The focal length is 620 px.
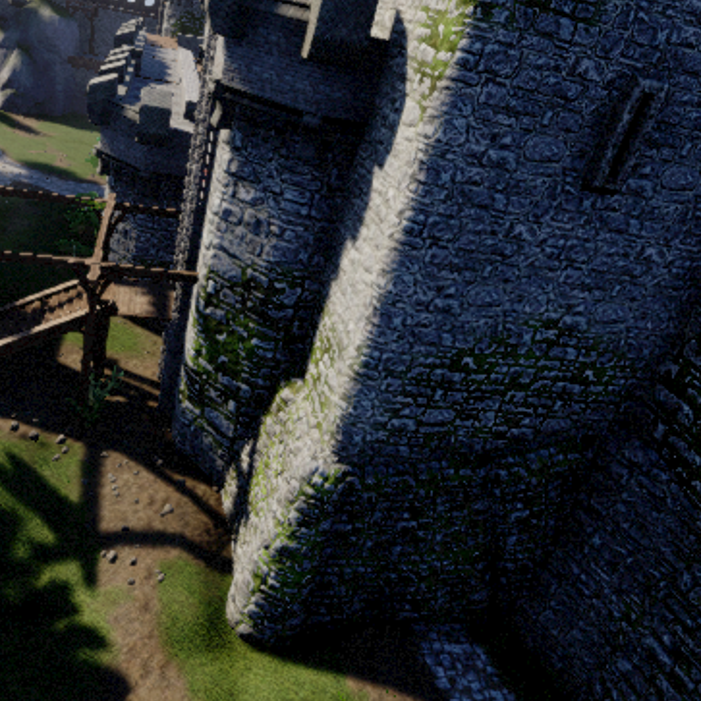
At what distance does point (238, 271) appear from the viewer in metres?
19.0

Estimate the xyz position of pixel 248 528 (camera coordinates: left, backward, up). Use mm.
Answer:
(3335, -19750, -5403)

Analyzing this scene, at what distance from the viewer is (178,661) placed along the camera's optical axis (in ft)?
56.2

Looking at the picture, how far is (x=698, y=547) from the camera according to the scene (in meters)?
16.9

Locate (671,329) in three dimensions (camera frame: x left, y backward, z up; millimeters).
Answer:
(-8022, -17430, 709)

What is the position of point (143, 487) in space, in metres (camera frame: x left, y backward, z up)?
(7.26, -21.25, -4.66)

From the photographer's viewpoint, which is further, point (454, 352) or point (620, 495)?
point (620, 495)

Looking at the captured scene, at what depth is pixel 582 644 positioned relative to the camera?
747 inches

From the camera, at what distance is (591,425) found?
1878cm

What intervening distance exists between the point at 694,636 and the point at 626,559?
2.17 metres

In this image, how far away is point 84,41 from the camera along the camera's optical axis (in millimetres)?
63143

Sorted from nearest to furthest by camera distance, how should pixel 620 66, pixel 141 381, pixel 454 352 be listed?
pixel 620 66
pixel 454 352
pixel 141 381

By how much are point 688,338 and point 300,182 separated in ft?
35.2

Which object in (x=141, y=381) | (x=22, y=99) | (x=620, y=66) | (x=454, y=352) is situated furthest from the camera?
(x=22, y=99)

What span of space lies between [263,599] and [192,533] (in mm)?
4163

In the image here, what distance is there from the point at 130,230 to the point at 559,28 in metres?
22.5

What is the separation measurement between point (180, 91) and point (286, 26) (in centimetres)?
2397

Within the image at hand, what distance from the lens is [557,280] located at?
51.2 ft

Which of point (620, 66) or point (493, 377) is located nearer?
point (620, 66)

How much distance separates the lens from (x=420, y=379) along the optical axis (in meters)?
16.3

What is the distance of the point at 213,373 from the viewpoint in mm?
21152

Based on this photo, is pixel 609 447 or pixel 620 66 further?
pixel 609 447

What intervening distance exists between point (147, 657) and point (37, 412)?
1035 cm
